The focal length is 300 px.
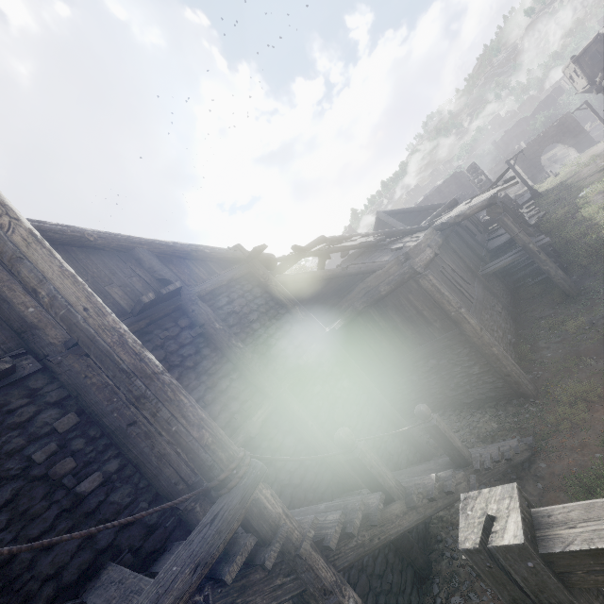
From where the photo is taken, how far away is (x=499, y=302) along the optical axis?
12.7m

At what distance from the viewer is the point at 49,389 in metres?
4.32

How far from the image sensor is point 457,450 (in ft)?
18.0

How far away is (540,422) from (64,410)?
1021 centimetres

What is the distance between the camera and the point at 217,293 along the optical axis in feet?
23.4

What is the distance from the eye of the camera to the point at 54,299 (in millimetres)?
2990

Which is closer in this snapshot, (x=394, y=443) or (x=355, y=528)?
(x=355, y=528)

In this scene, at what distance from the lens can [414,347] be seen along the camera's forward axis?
10.2 metres

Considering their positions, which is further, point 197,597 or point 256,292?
point 256,292

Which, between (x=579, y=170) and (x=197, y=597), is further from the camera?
(x=579, y=170)

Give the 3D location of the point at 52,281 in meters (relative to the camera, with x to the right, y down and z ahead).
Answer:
(-2.49, -0.20, 3.02)

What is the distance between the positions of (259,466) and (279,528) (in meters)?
0.59

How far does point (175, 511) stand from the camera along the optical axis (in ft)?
14.4

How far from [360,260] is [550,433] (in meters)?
7.05

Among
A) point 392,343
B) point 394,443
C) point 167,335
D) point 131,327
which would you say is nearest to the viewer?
point 131,327

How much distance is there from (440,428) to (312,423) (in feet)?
8.09

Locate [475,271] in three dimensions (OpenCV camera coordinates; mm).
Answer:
(7468, -1323, 13023)

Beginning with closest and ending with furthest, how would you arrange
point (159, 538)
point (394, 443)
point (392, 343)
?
point (159, 538), point (394, 443), point (392, 343)

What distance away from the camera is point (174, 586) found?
7.50 ft

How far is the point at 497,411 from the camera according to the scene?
29.2 ft

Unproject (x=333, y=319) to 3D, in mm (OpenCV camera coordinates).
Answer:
(1235, 682, 11797)

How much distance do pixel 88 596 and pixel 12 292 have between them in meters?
4.16

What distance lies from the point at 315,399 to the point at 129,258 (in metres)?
5.07
